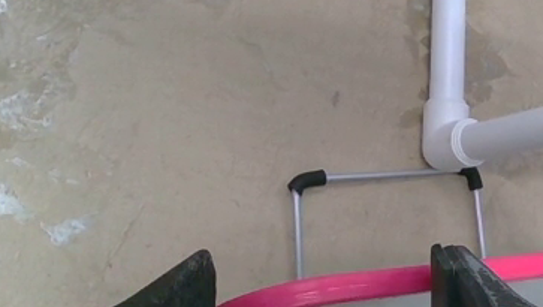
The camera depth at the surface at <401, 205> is 45.8 cm.
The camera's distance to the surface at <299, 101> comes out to 44.3 cm.
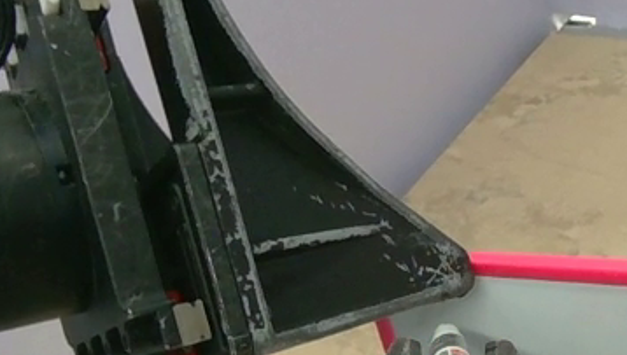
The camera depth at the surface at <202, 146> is 17.5 cm.
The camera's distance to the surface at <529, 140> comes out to 70.4 cm.
